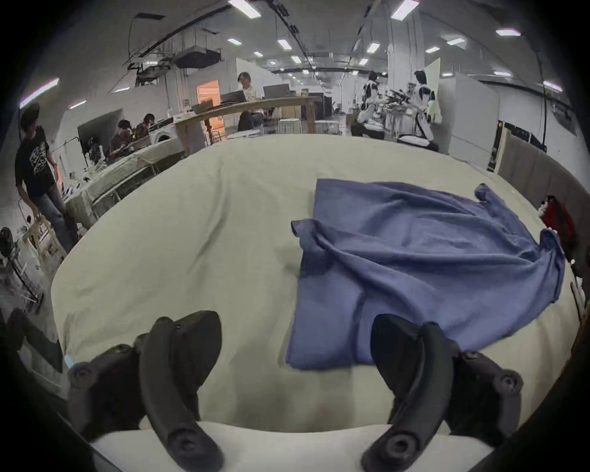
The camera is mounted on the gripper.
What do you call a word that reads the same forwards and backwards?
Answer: A palindrome
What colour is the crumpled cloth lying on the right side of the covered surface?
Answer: The crumpled cloth is blue.
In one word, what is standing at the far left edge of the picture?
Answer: Person
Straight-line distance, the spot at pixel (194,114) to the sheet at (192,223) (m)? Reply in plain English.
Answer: Best guess: 2.50 meters.
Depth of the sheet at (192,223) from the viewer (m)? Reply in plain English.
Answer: I'd estimate 0.25 meters.
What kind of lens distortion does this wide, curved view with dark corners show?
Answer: Fisheye distortion
